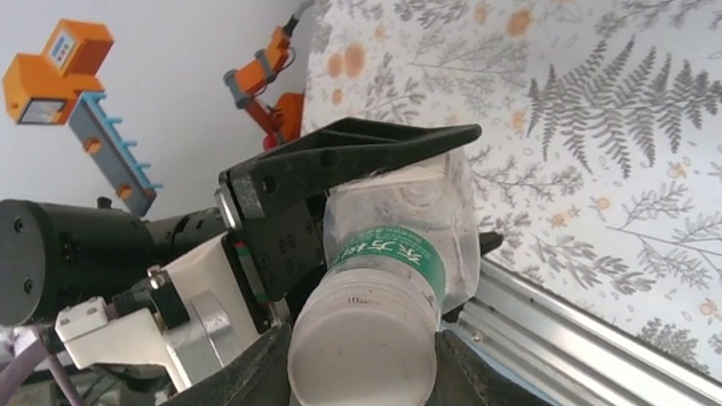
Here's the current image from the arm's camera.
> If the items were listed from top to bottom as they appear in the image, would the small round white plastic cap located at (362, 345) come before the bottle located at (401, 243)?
No.
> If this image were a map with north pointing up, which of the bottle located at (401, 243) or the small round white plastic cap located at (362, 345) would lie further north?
The bottle.
